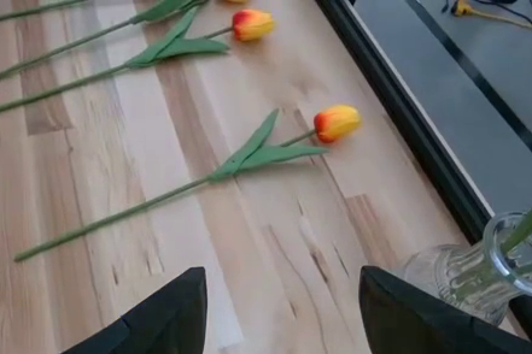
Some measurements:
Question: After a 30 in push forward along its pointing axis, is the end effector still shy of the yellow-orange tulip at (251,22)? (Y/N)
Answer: N.

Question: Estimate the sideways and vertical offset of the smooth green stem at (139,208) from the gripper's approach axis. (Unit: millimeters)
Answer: In gripper coordinates, pointing the fingers straight at the smooth green stem at (139,208) calls for a shift of 104 mm to the left and 53 mm down.

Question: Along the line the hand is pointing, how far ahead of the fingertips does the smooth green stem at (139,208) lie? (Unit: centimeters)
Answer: About 21.9 cm along the axis.

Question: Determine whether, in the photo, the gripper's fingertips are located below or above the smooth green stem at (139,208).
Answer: In the photo, the gripper's fingertips are below the smooth green stem at (139,208).

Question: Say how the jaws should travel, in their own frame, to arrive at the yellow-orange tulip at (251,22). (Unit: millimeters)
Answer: Move 8 mm to the left, 108 mm up and 382 mm forward.

